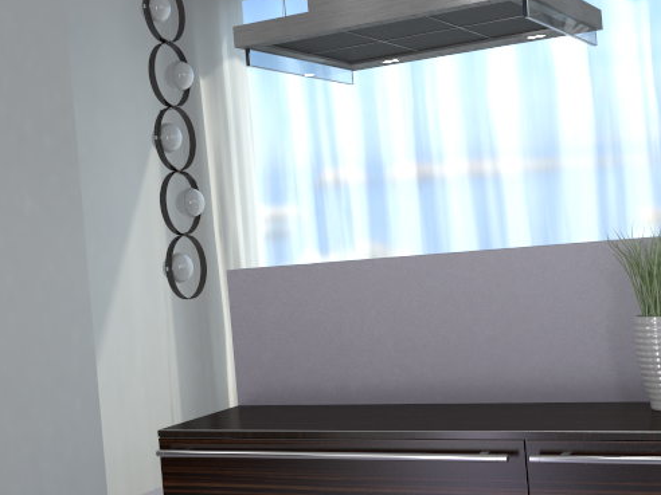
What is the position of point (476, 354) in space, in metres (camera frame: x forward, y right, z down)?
(3.54, 0.42, 0.32)

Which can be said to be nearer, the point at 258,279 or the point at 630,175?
the point at 258,279

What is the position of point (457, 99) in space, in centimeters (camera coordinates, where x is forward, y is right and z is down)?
(660, 69, -81)

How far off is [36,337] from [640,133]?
324 cm

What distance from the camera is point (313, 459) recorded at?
325 cm

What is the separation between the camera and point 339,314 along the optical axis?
372 cm

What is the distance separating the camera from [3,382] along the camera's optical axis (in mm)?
4617

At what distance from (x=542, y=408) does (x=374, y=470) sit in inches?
20.4

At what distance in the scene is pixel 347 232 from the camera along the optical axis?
6.98m

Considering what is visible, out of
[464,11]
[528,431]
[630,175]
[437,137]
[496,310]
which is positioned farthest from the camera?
[437,137]

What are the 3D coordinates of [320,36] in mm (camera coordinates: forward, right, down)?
(3939, -35, -694)

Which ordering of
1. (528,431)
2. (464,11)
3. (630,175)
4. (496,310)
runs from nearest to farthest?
1. (528,431)
2. (496,310)
3. (464,11)
4. (630,175)

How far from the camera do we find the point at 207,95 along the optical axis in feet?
23.9

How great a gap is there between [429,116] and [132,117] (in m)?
1.76

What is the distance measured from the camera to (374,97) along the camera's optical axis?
6868 millimetres

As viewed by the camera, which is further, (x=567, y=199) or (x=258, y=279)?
(x=567, y=199)

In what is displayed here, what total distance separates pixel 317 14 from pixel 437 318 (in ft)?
3.40

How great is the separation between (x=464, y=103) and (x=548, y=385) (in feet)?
11.0

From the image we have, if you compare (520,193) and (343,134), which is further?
(343,134)

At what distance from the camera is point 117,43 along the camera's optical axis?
6966 mm

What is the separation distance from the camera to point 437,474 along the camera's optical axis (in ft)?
10.2

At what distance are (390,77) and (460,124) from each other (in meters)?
0.51

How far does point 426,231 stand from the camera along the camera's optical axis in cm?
672
